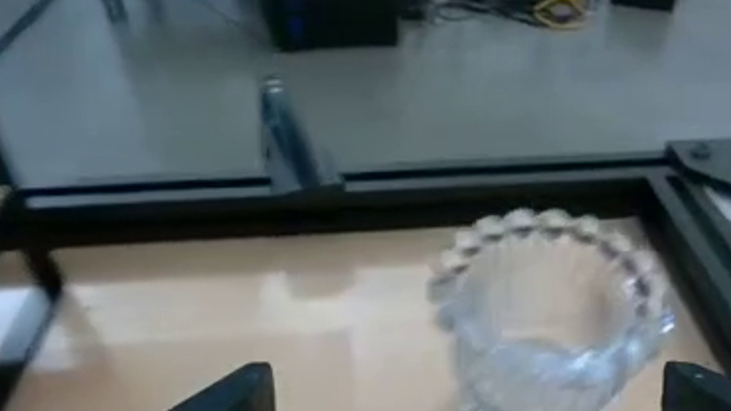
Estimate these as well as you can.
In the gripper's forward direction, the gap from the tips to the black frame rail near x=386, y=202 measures 15.2 cm.
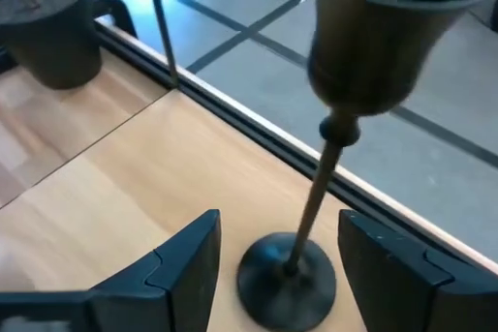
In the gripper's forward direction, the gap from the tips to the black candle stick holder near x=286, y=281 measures 7.9 cm.
